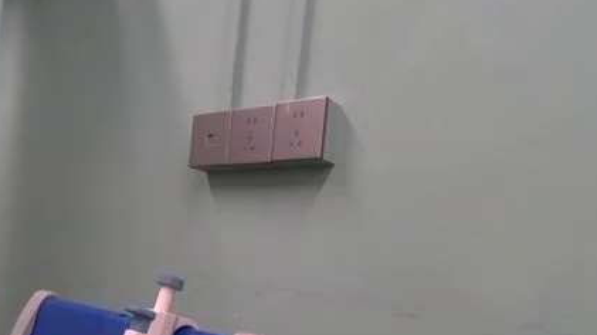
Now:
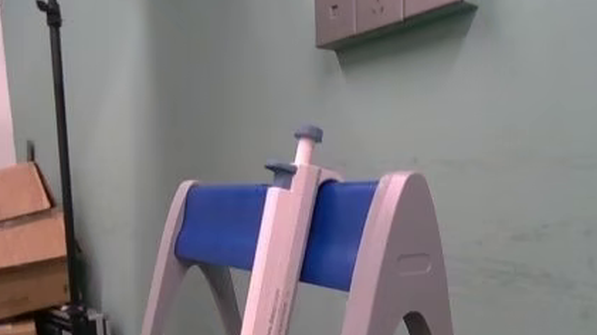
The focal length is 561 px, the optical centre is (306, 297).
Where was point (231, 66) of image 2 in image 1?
[103, 162]
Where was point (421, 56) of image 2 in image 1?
[283, 194]
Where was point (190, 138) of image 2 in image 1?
[49, 222]
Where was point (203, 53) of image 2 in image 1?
[75, 144]
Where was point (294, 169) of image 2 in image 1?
[153, 315]
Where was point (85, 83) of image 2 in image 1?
out of view
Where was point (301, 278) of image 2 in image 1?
out of view
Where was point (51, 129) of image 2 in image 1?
out of view
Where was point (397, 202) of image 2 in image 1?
out of view
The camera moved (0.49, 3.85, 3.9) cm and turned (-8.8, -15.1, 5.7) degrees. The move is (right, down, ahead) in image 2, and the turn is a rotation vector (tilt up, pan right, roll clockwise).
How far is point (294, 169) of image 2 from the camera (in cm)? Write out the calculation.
In image 1: (153, 315)
Lens distortion: small
Corrected for the turn = (153, 315) rotated by (8.8, 15.1, -5.7) degrees = (302, 236)
Disparity in y = 236 - 169 = 67 px
Pixels from centre = 236 - 297 = -61 px
Depth = (focal length * move down - pixels from centre * move ahead) / disparity = (561 * 3.85 - (-61) * 3.9) / 67 = (2159.85 - (-237.9)) / 67 = 2397.75 / 67 = 35.8 cm
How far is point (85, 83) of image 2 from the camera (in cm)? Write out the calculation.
In image 1: out of view, so can't triangulate
Depth by eye: about 167.1 cm
